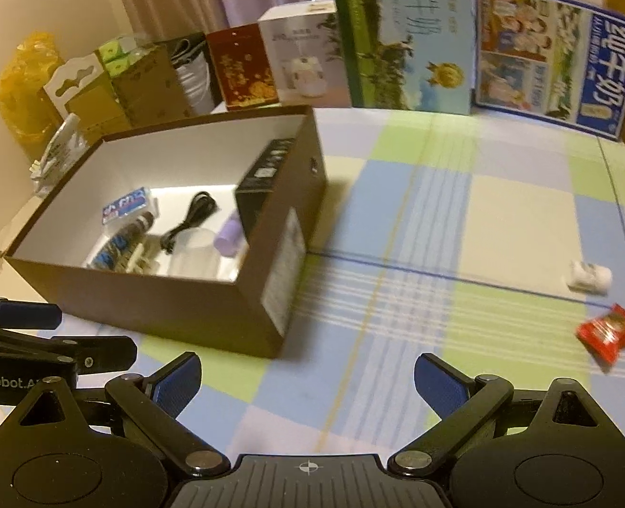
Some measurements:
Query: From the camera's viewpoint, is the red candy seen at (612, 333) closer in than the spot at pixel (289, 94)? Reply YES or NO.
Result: YES.
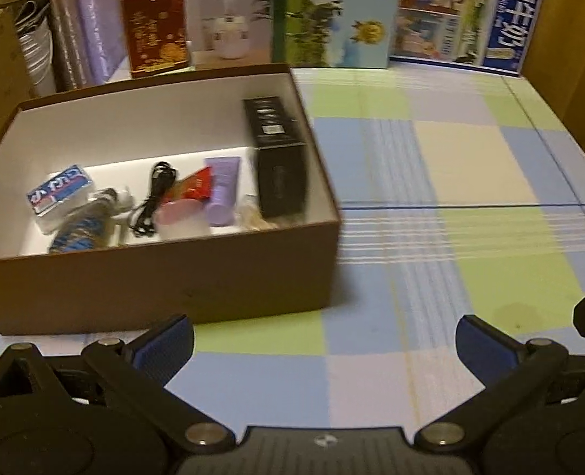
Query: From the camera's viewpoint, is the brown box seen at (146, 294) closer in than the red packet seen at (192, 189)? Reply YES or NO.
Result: YES.
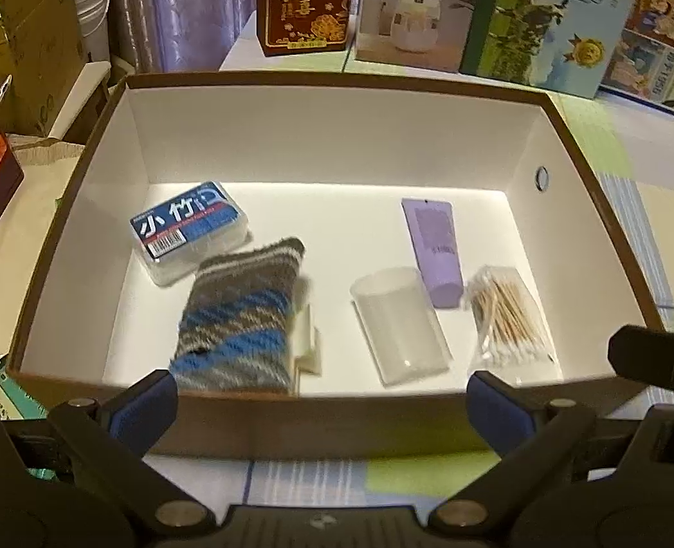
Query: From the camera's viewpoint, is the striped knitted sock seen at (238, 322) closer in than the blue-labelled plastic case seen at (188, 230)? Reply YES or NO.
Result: YES.
